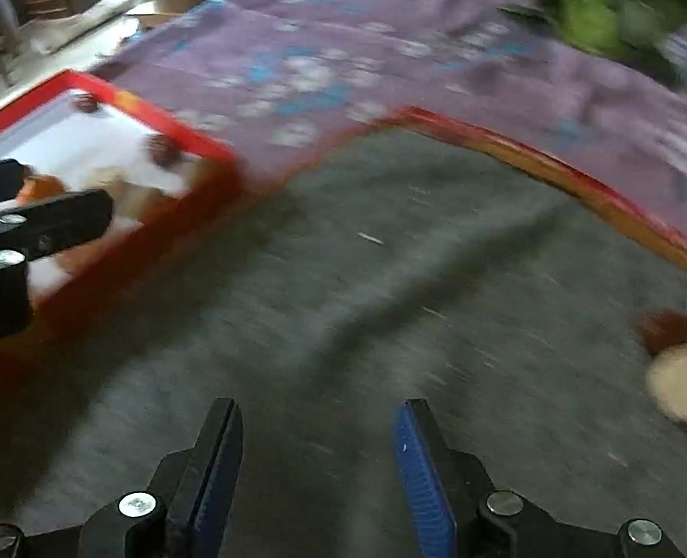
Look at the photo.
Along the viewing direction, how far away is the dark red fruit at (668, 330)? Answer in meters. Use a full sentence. The depth of the dark red fruit at (668, 330) is 0.160 m.
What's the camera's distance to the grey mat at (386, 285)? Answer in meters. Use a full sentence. Seen from the camera, the grey mat at (386, 285) lies at a depth of 0.198 m.
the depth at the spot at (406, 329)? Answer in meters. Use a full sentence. Looking through the camera, the spot at (406, 329) is about 0.187 m away.
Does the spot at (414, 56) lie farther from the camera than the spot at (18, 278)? yes
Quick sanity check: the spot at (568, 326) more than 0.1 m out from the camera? yes
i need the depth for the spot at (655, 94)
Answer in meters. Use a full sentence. Along the camera's viewing axis, the spot at (655, 94) is 0.276 m out.
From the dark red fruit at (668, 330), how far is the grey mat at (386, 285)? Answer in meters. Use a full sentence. In the real scene, the dark red fruit at (668, 330) and the grey mat at (386, 285) are separated by 0.121 m, point to point.
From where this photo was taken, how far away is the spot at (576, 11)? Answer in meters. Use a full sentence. In this image, the depth of the spot at (576, 11) is roughly 0.306 m.
